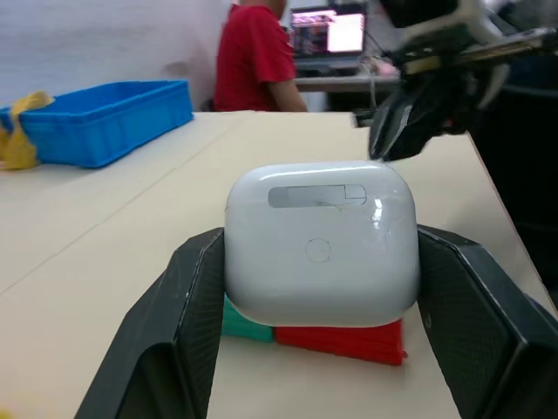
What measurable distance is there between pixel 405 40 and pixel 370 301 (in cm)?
17.3

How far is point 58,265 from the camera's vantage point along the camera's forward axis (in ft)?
1.042

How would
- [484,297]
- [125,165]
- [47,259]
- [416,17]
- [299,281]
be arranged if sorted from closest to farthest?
[484,297]
[299,281]
[416,17]
[47,259]
[125,165]

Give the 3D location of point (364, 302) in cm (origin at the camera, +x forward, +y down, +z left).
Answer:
(8.3, 2.2, -2.1)

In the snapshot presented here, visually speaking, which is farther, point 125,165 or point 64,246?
point 125,165

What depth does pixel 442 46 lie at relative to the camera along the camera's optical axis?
189mm

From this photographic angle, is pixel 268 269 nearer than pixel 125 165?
Yes

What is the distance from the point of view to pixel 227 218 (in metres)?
0.094

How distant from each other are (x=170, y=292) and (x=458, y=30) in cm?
20.7

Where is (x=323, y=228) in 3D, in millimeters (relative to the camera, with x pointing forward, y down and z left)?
(89, 4, -12)

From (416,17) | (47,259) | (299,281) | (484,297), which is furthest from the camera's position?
(47,259)

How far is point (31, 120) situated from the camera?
0.541m

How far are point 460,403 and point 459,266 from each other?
2.8 centimetres

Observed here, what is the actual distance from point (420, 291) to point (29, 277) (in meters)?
0.338

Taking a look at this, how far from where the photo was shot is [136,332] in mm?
61

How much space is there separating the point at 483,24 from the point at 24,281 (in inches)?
15.33

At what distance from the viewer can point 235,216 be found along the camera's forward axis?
0.092m

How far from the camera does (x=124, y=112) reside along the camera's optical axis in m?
0.598

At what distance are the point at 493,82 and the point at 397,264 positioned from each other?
7.29 inches

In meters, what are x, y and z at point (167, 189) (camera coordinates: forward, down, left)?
(0.458, -0.031, 0.143)

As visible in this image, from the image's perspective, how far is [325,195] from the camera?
91mm

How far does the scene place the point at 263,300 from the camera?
0.086 meters

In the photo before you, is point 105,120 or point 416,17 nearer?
point 416,17
